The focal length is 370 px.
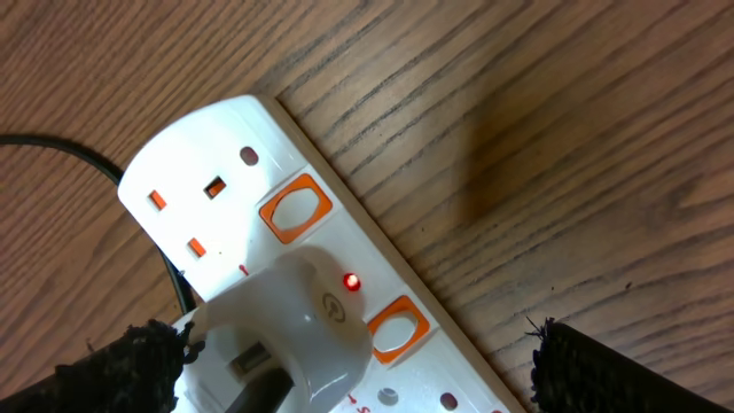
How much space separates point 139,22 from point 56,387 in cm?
14.1

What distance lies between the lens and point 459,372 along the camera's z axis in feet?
0.426

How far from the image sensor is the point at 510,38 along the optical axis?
0.401 ft

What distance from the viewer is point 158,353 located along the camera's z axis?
0.084 m

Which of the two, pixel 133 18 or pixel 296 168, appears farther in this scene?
pixel 133 18

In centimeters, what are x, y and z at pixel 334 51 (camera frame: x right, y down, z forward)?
(-1.1, -5.6, 13.5)

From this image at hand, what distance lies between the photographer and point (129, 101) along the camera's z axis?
0.157m

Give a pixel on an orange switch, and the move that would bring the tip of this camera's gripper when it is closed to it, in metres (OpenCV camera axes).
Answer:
[395, 330], offset (0.011, 0.009, 0.034)

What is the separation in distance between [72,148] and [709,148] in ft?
0.815

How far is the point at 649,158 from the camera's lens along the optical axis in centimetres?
12.2

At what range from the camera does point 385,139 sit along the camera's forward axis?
138 mm

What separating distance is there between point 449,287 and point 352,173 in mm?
58

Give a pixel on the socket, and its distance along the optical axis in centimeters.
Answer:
(218, 172), 12.7 centimeters

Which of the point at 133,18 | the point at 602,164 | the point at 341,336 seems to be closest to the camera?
the point at 341,336

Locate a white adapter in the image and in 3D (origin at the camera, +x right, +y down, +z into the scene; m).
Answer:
[291, 333], at (-0.019, 0.034, 0.099)

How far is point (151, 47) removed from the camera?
14.9 cm

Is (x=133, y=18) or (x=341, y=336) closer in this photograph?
(x=341, y=336)

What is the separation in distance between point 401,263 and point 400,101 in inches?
2.34

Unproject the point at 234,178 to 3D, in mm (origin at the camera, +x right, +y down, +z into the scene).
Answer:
(-44, -9, 126)

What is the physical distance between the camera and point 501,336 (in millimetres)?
147

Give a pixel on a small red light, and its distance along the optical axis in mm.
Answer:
[351, 281], 127 mm
